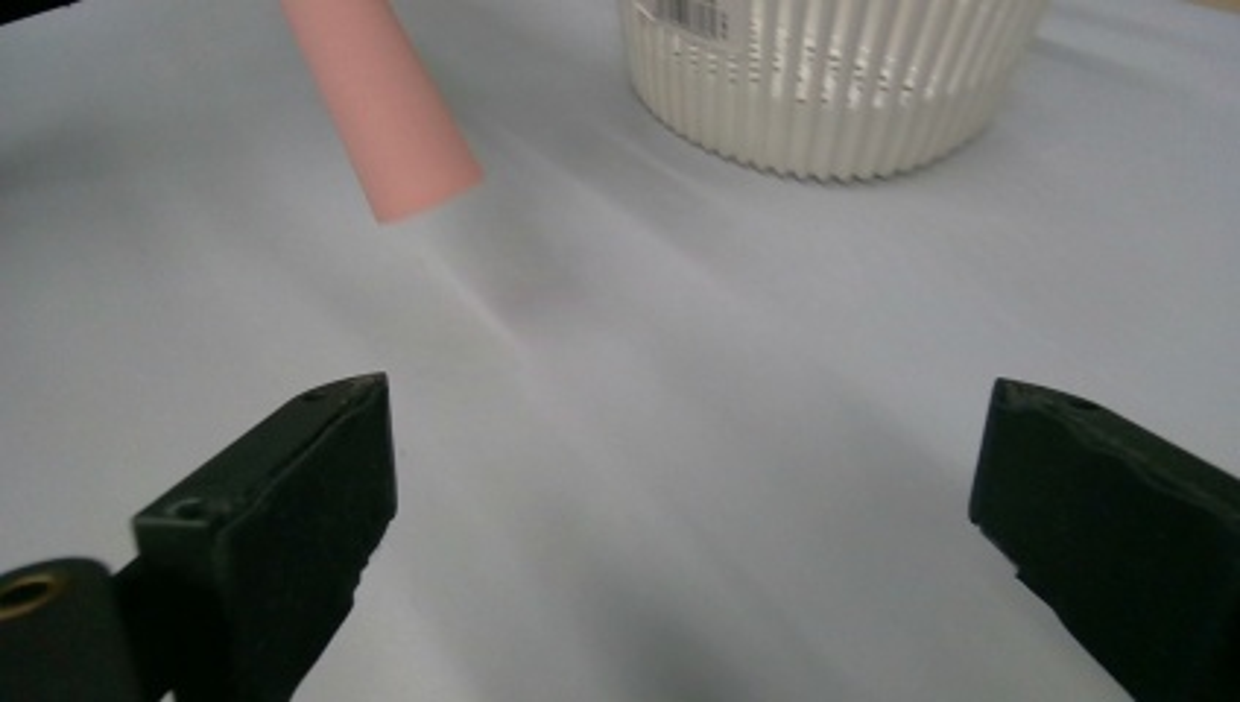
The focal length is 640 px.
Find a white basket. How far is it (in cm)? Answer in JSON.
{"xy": [823, 89], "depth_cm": 19.2}
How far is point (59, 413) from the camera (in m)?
0.191
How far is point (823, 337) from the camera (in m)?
0.182
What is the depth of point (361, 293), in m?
0.211
